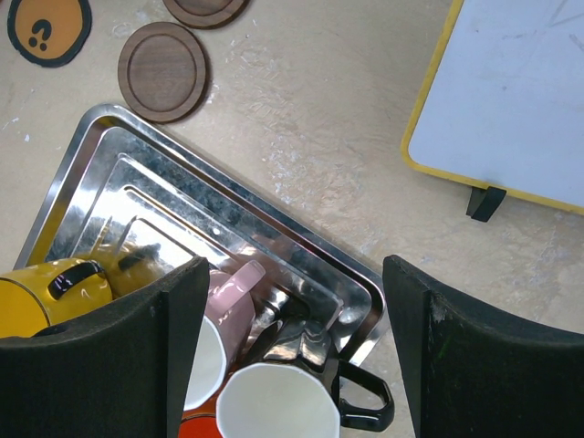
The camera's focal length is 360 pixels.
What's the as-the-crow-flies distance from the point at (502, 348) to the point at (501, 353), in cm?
Around 0.1 cm.

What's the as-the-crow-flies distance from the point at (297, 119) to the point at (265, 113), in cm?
Around 3.0 cm.

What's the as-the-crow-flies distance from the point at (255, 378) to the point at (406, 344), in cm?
Around 14.9 cm.

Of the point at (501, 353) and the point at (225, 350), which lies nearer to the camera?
The point at (501, 353).

